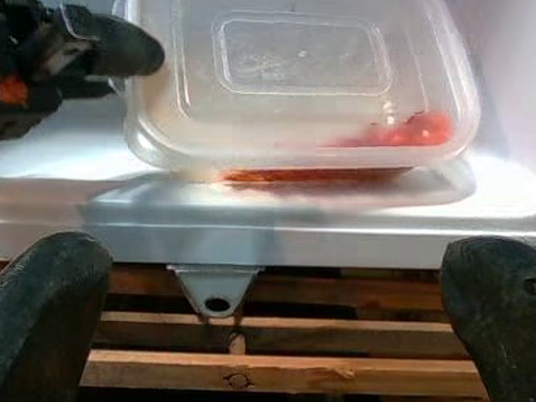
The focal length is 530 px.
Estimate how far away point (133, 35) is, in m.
0.24
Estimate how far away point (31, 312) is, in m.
0.07
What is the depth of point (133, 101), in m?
0.27
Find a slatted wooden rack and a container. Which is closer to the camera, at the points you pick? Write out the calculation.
Slatted wooden rack: pixel (324, 332), depth ≈ 25.6 cm
Container: pixel (308, 64), depth ≈ 30.1 cm
Comparison: 25.6 < 30.1
Closer to the camera: slatted wooden rack
